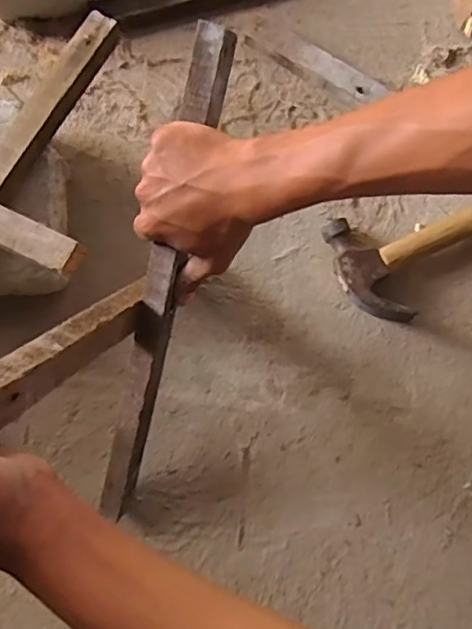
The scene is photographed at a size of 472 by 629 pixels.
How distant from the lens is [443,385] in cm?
58.5

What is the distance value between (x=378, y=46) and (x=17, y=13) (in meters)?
0.412

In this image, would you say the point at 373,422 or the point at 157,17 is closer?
the point at 373,422

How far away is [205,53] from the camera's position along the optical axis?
1.310 ft

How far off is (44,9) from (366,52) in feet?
1.205

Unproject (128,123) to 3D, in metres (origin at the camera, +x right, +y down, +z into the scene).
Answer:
(-0.121, -0.217, 0.642)

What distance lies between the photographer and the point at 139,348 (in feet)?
1.592

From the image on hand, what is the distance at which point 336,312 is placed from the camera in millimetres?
603

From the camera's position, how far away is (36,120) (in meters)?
0.548

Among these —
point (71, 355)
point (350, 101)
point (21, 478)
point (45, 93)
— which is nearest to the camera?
point (21, 478)

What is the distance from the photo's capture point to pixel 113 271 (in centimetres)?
62.5

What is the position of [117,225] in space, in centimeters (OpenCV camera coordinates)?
(-13.1, -10.0, 63.3)

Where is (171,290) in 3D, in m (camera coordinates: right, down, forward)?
(-0.052, -0.020, 0.466)

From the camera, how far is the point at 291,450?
22.83 inches

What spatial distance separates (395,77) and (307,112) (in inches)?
4.38

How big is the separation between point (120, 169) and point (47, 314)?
0.587 feet

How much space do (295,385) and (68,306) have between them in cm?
25.9

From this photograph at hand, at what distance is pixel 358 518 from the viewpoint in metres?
0.566

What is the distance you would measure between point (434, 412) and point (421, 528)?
4.52 inches

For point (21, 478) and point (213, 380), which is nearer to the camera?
point (21, 478)

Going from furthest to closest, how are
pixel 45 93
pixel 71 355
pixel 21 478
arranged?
pixel 45 93
pixel 71 355
pixel 21 478

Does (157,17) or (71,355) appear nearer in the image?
(71,355)

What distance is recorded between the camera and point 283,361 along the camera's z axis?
0.595 metres
